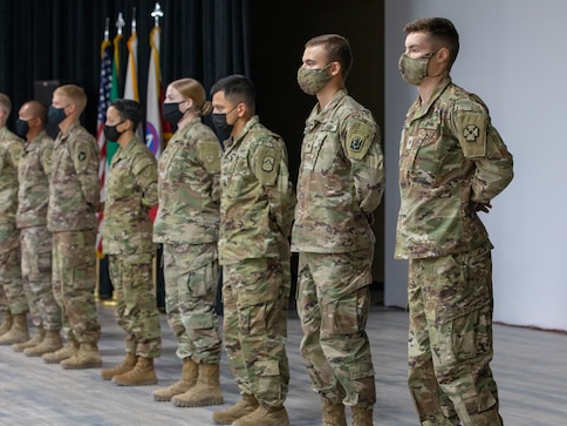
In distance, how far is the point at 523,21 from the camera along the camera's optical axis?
29.4ft

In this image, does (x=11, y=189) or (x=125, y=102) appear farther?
(x=11, y=189)

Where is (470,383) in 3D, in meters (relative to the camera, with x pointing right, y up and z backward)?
(0.57, -0.52, -3.84)

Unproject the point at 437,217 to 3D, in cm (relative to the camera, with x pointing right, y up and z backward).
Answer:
(48, -1, -391)

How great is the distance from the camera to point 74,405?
5870 millimetres

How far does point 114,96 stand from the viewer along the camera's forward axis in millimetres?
11129

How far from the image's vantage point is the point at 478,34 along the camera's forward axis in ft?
30.9

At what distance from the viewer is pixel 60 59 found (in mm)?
12357

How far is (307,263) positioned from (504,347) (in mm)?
3704

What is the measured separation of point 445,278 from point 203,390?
7.29 feet

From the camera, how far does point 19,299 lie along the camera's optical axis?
26.2 ft

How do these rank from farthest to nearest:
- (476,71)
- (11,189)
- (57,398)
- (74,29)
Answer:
(74,29), (476,71), (11,189), (57,398)

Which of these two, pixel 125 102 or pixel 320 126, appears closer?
pixel 320 126

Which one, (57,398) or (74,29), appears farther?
(74,29)

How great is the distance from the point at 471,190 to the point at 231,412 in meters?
1.89

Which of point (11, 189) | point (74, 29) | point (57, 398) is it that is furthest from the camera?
point (74, 29)

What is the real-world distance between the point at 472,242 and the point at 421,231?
163mm

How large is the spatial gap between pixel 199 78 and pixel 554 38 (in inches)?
122

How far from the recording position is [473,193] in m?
3.87

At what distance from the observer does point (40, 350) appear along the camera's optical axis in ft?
24.6

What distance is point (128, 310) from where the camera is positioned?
20.8ft

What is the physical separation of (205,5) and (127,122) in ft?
13.1

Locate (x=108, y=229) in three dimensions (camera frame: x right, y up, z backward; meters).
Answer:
(-0.86, -0.08, -6.31)
